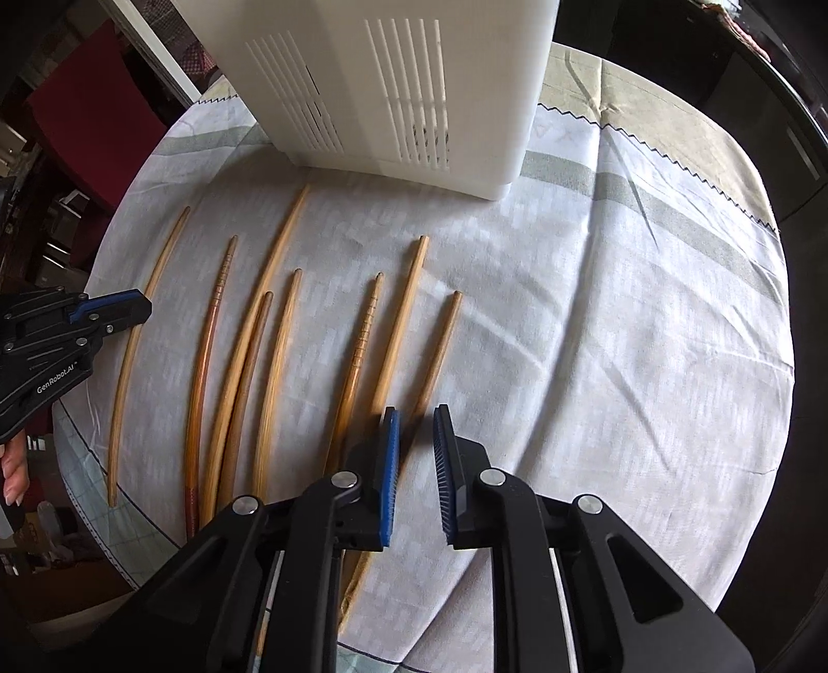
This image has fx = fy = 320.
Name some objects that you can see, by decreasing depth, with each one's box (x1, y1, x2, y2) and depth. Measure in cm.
1. wooden chopstick: [184, 236, 238, 540], 13.9 cm
2. wooden chopstick: [252, 269, 302, 502], 13.2 cm
3. wooden chopstick: [369, 236, 429, 430], 13.1 cm
4. wooden chopstick: [217, 291, 273, 508], 13.0 cm
5. wooden chopstick: [323, 272, 384, 475], 13.0 cm
6. wooden chopstick: [399, 291, 463, 470], 12.9 cm

